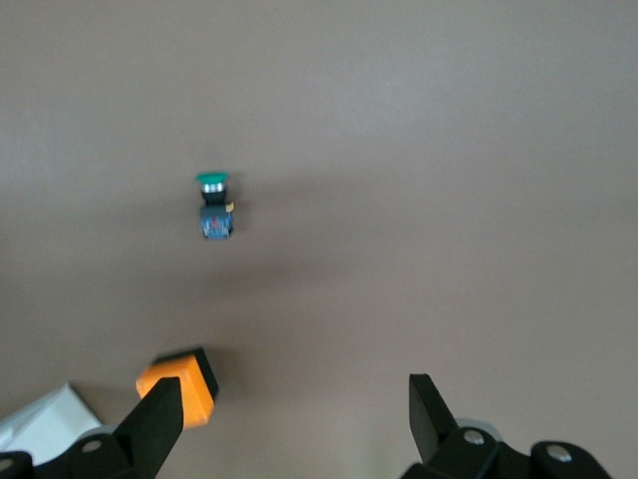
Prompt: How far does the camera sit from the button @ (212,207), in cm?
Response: 47.4 cm

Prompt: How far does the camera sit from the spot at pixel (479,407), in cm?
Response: 56.5 cm

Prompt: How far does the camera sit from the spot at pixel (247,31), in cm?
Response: 43.7 cm

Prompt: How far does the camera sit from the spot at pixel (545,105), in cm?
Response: 45.2 cm

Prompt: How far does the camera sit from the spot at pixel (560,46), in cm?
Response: 43.4 cm

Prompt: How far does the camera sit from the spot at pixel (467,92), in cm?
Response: 44.9 cm

